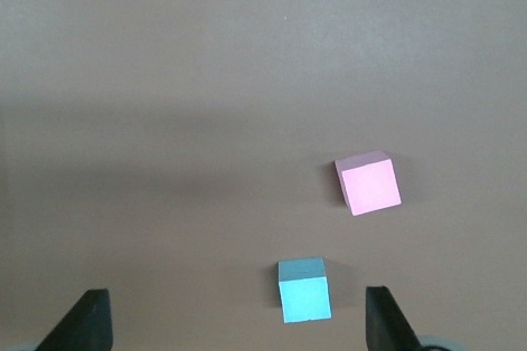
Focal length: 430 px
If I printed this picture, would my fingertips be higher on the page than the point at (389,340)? yes
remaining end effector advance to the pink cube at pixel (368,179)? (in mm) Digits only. 360
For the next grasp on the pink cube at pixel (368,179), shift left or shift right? right
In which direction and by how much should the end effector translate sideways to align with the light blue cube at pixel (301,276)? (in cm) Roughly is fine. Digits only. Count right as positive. +6
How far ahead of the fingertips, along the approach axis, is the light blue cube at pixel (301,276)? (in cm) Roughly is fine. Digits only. 38
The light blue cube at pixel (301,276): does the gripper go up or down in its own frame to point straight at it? down
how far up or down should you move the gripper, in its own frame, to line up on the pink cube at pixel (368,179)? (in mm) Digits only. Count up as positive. -35
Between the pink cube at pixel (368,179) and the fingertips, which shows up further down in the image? the fingertips
